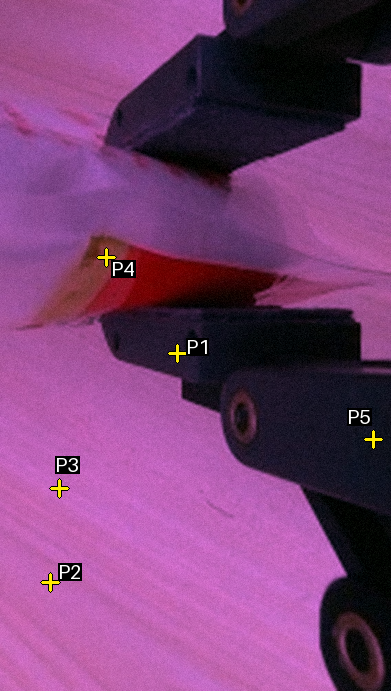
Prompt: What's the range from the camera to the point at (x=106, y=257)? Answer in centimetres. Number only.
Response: 8.2

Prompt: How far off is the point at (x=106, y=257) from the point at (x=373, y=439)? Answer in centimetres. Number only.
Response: 4.3

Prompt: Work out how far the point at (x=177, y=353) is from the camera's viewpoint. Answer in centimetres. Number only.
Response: 8.7

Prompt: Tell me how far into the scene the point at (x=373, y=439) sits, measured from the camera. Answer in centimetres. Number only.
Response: 5.9

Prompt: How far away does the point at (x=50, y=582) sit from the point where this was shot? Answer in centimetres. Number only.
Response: 20.3

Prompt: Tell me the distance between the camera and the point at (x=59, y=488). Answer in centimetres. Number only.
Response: 20.0

